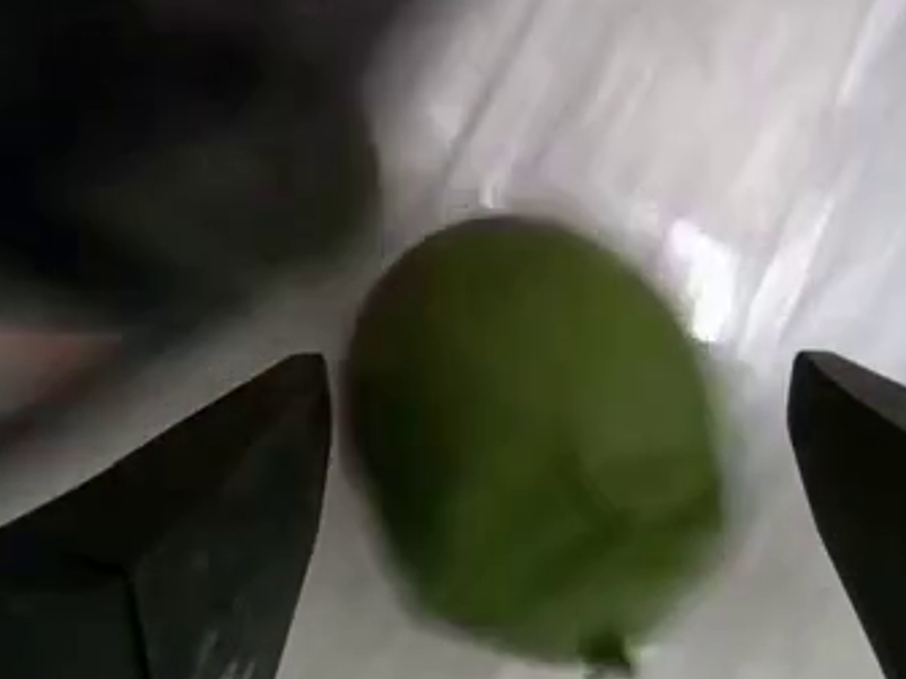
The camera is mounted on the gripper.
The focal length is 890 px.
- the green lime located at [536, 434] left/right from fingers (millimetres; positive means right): -3
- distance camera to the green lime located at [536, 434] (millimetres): 101
